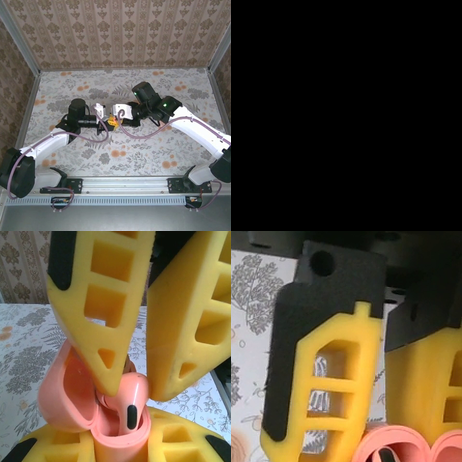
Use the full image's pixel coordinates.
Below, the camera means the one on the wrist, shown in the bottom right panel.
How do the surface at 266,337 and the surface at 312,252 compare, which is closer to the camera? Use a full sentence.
Of the surface at 266,337 and the surface at 312,252, the one in front from the camera's view is the surface at 312,252.

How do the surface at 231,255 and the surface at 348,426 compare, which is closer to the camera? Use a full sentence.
Of the surface at 231,255 and the surface at 348,426, the one in front from the camera's view is the surface at 348,426.

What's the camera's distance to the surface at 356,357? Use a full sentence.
Relative to the camera, the surface at 356,357 sits at a depth of 3.9 inches.

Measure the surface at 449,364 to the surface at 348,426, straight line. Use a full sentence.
Going straight from the surface at 449,364 to the surface at 348,426 covers 1.3 inches.

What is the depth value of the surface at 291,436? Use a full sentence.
The camera sees the surface at 291,436 at a depth of 3.9 inches.

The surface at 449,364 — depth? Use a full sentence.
From the viewpoint of this photo, the surface at 449,364 is 4.4 inches away.

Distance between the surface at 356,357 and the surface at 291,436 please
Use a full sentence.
A straight line from the surface at 356,357 to the surface at 291,436 would be 1.0 inches long.

